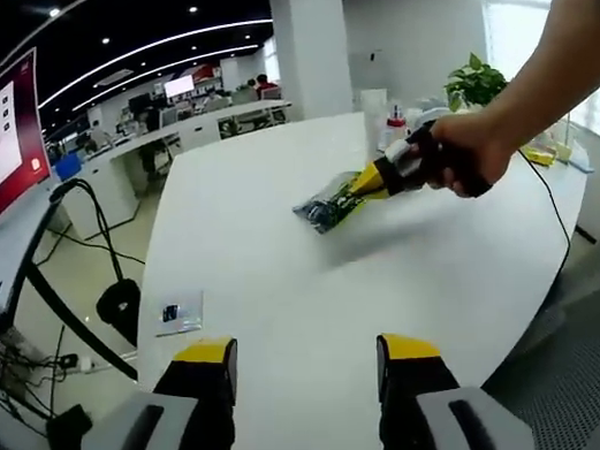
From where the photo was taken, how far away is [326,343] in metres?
0.208

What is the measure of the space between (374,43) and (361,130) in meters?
2.881

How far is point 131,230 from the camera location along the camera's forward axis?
2083mm

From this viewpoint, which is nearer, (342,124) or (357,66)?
(342,124)

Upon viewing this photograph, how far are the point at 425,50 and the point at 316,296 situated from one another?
3.113 metres

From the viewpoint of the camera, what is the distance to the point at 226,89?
17.356ft

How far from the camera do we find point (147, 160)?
3218mm

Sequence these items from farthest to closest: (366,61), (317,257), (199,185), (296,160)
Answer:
(366,61), (296,160), (199,185), (317,257)

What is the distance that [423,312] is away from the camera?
0.708 ft

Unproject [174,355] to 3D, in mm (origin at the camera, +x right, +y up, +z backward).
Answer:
(-133, -136, -205)

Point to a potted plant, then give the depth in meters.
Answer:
[475,81], 0.718 meters

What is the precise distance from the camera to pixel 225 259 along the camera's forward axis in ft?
1.077

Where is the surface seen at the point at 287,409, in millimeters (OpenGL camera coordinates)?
(-11, -150, -157)

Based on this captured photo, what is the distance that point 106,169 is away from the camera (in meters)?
1.860

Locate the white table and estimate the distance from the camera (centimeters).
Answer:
[304,271], 29.3 centimeters

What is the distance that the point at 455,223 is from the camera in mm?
325

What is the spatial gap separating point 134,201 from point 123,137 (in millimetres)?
1893

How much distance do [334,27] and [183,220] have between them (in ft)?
9.864

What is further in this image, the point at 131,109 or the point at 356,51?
the point at 131,109

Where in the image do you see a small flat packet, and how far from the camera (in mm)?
(179, 312), 254 mm
